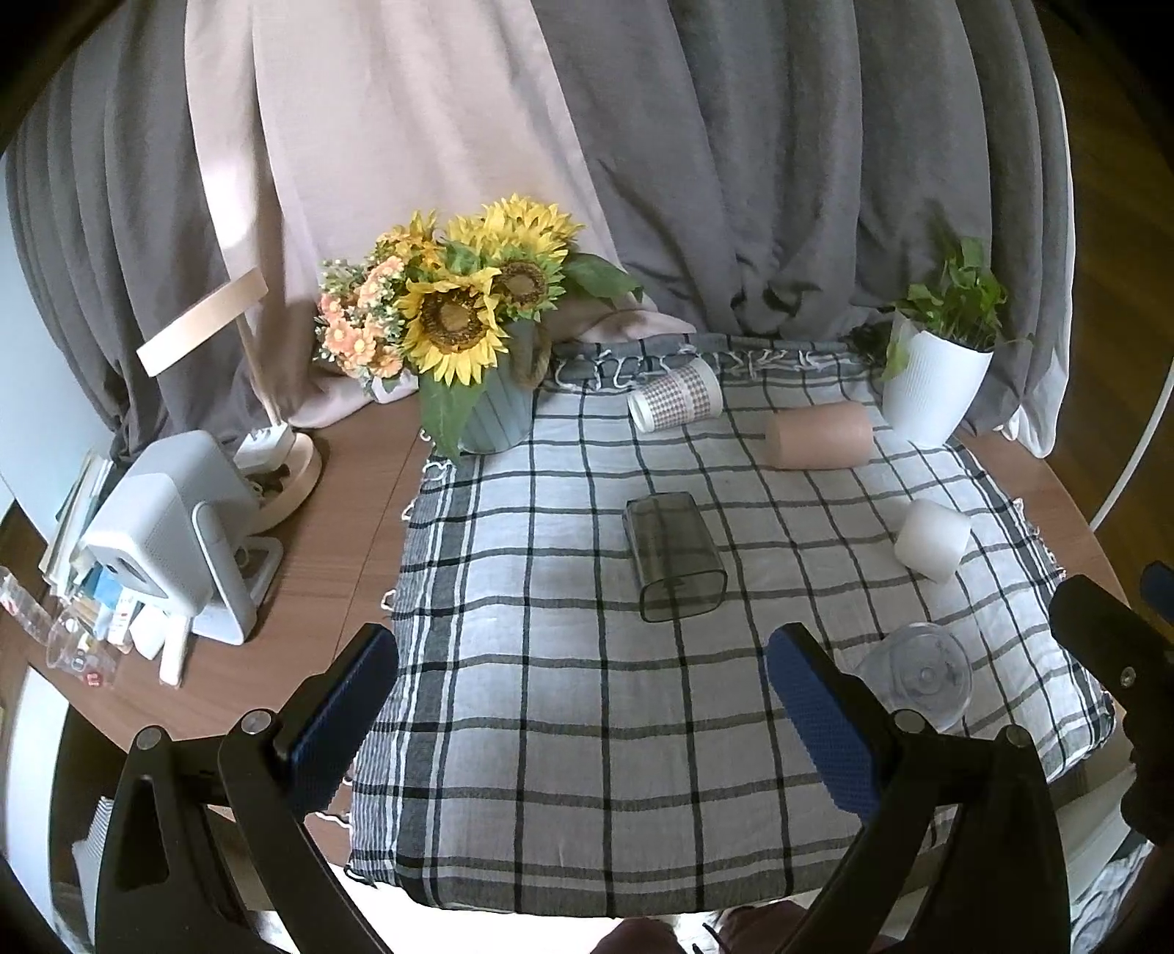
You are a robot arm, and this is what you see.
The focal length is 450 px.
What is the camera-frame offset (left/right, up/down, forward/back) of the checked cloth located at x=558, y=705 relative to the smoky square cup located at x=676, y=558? 3.4 in to the left / 4.2 in down / 0.6 in back
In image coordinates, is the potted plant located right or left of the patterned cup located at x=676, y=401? Right
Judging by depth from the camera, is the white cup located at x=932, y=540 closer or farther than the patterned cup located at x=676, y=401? Closer
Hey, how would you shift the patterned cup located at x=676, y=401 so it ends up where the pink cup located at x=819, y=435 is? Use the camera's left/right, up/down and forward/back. 5.5 in to the right / 1.7 in down / 2.6 in back
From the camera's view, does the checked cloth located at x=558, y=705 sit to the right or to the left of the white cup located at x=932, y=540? Left
